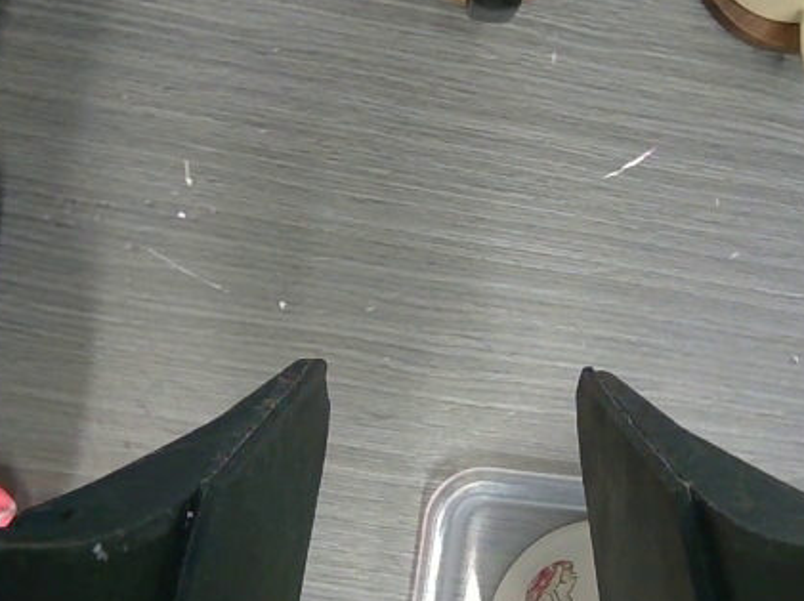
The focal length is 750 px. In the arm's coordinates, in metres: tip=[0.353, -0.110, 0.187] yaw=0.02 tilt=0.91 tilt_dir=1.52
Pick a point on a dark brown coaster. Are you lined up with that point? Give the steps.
Dark brown coaster: at (762, 33)
Going straight down, the gripper lands at: (419, 341)
Gap right in the picture ≈ 0.144 m
Gap up in the picture ≈ 0.132 m
Picture right, in the arm's axes = (cos(yaw), sin(yaw)) = (cos(0.02), sin(0.02)) = (1.000, 0.020)
Picture up, in the arm's axes = (-sin(yaw), cos(yaw)) = (-0.020, 1.000)
Move = gap right × picture right + gap up × picture up = 0.144 × (1.000, 0.020) + 0.132 × (-0.020, 1.000) = (0.141, 0.135) m
Goal = tip + move = (0.353, -0.110) + (0.141, 0.135) = (0.494, 0.025) m
Length of the move = √(0.141² + 0.135²) = 0.195 m
Lined up (within 0.02 m)? 0.195 ≥ 0.02, so no
